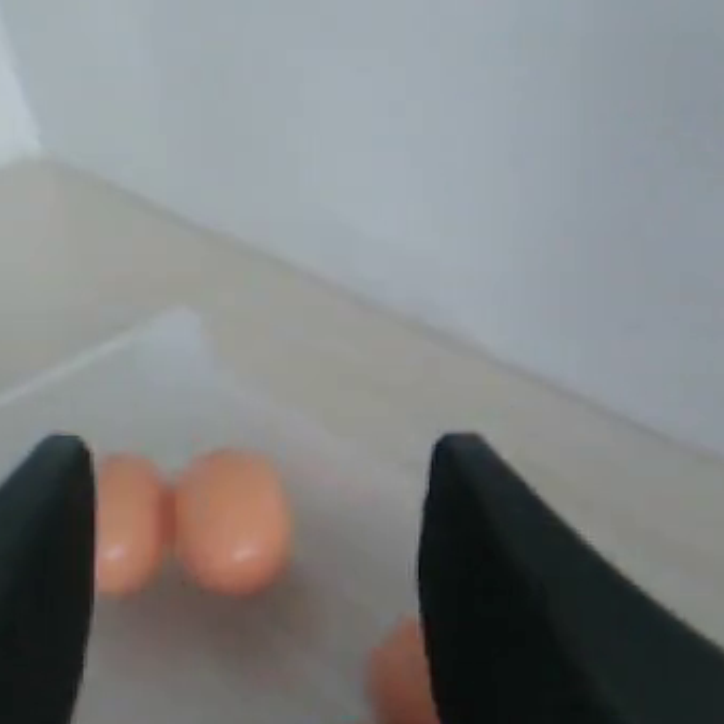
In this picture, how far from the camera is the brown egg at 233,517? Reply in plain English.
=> The picture puts the brown egg at 233,517 at a depth of 14.6 inches.
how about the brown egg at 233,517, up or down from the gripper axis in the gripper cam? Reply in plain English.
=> In the camera picture, the vertical way to aim at the brown egg at 233,517 is down.
